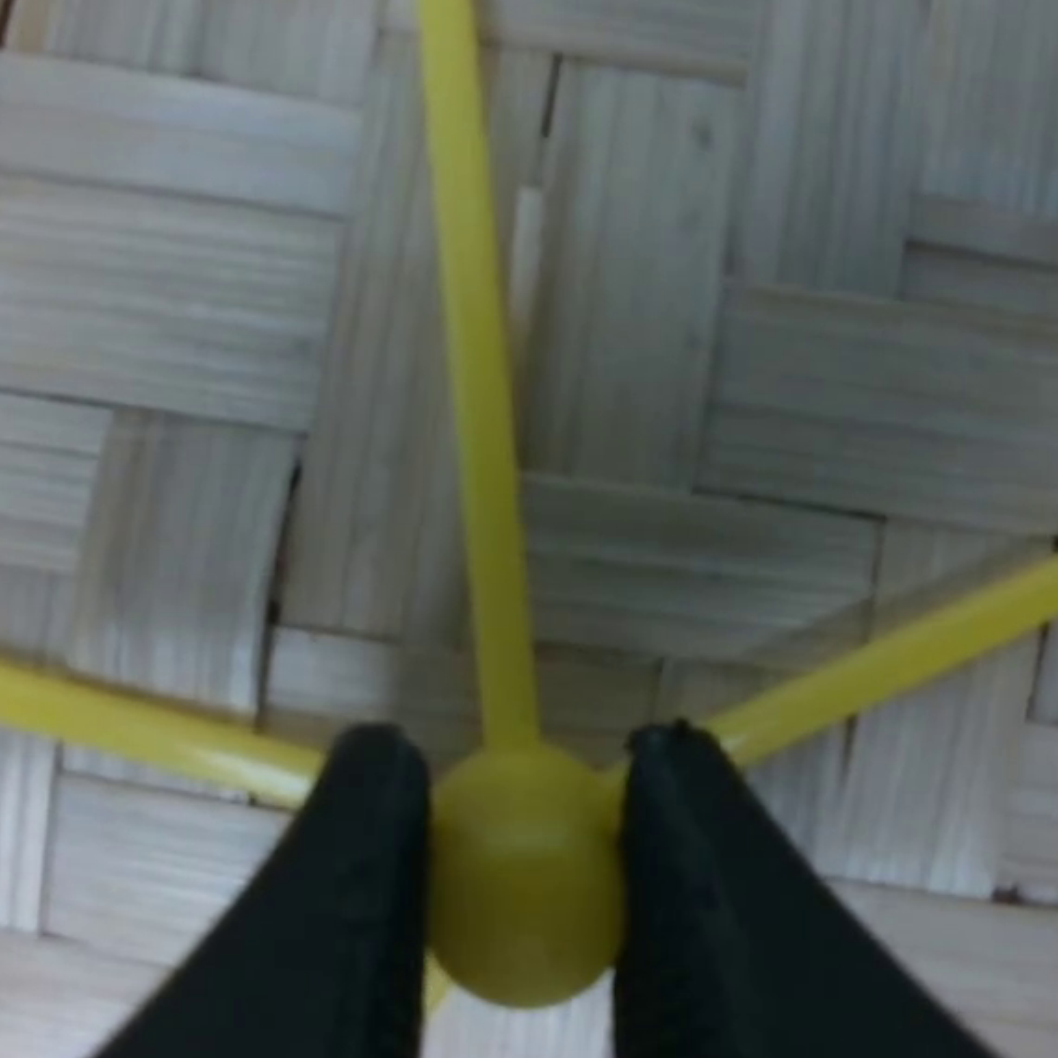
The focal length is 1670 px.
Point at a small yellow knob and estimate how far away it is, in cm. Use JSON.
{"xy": [528, 862], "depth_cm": 10.8}
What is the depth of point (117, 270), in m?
0.13
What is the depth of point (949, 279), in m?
0.12
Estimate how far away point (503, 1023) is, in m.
0.13
